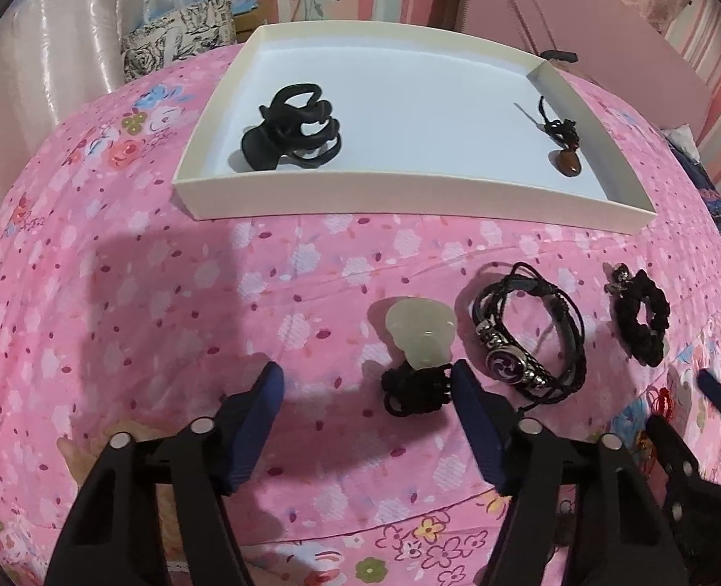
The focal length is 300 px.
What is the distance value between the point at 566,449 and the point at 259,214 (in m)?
0.17

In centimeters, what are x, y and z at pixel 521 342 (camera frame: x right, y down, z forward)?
(8.0, 2.5, 13.5)

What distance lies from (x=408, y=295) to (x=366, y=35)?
278 millimetres

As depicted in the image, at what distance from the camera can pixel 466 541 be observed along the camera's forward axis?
0.10 m

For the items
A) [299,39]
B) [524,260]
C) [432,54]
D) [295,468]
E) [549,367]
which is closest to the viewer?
[295,468]

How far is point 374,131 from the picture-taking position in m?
0.18

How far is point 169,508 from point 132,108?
0.944 feet

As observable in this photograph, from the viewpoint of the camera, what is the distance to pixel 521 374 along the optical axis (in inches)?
4.57

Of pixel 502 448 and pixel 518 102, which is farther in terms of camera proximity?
pixel 518 102

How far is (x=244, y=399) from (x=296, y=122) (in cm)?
13.0

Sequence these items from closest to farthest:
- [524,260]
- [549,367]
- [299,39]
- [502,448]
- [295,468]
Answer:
[502,448] < [295,468] < [549,367] < [524,260] < [299,39]

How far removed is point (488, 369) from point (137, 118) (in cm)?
30.7

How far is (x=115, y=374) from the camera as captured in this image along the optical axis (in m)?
0.11

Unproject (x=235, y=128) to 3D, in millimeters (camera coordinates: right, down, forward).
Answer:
(-89, -116, 181)

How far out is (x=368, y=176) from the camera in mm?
129

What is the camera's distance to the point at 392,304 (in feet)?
0.46

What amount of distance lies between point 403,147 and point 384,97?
0.207 ft

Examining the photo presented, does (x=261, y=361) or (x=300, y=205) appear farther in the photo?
(x=300, y=205)

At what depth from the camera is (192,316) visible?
130mm

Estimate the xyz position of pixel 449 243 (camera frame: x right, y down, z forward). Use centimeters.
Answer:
(4.7, -2.6, 15.5)

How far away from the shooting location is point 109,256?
0.14m

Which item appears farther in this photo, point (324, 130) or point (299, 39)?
point (299, 39)

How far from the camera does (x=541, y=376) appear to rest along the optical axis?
0.376 ft
